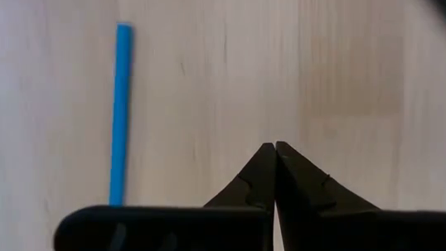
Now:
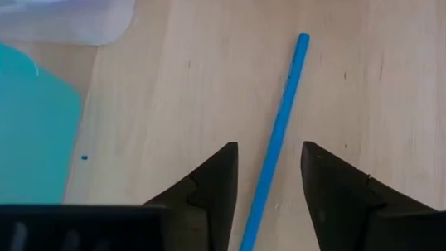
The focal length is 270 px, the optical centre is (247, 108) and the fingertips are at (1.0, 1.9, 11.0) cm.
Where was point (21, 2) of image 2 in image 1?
out of view
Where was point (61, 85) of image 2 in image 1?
out of view
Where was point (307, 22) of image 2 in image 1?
[127, 7]
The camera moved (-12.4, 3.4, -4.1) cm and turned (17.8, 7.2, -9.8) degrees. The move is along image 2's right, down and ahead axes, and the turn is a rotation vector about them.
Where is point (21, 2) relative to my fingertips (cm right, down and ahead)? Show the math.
In image 1: out of view, so can't triangulate
Depth: about 18.5 cm
Right of the camera: about -15.7 cm
Down from the camera: about -7.4 cm
Offset = (right, down, depth) - fingertips = (-15.7, -7.4, 18.5) - (1.0, 1.9, 11.0) = (-16.7, -9.3, 7.5) cm
Would closing now pinch that exact spot? no
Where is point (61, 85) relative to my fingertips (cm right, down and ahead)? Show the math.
In image 1: out of view, so can't triangulate
Depth: about 16.2 cm
Right of the camera = (x - centre x) * depth / focal length = (61 - 247) * 16.2 / 270 = -11.2 cm
Down from the camera = (y - centre y) * depth / focal length = (85 - 108) * 16.2 / 270 = -1.4 cm
Offset = (right, down, depth) - fingertips = (-11.2, -1.4, 16.2) - (1.0, 1.9, 11.0) = (-12.2, -3.3, 5.2) cm
Would closing now pinch that exact spot? no
